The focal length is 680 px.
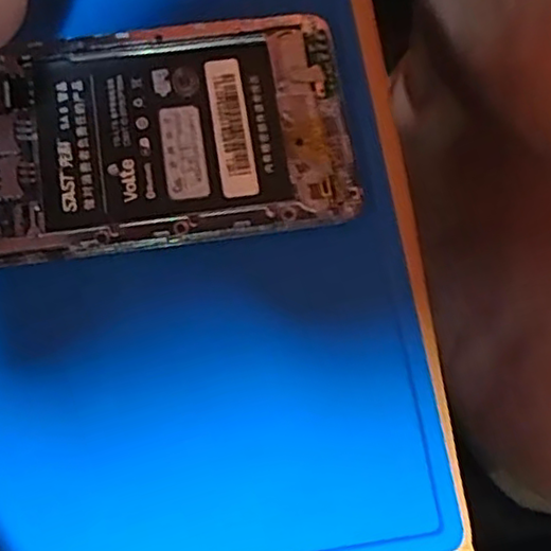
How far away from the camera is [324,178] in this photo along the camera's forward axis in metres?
0.208

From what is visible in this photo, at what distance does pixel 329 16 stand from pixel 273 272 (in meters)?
0.088

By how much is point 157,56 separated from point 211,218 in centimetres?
5.7

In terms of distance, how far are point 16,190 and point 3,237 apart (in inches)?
0.56

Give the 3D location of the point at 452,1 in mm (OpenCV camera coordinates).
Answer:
(102, -157, 402)

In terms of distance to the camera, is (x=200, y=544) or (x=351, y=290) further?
(x=351, y=290)

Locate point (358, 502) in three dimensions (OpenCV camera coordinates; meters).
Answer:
(0.023, 0.063, 0.189)

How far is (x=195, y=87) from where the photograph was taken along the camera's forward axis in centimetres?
21.2

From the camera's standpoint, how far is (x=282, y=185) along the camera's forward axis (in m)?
0.206

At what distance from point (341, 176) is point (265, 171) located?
0.023m

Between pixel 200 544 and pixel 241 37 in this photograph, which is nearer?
pixel 200 544

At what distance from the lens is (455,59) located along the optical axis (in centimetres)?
40.4

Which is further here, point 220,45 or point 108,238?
point 220,45

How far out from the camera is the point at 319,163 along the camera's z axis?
0.209 meters

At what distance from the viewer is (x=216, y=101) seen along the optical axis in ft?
0.694

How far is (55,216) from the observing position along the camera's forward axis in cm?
19.7

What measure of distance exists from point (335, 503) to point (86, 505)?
0.068m

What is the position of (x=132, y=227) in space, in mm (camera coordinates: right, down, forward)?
(-41, -14, 196)

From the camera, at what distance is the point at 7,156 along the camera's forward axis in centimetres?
19.6

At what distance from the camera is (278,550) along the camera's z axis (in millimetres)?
183
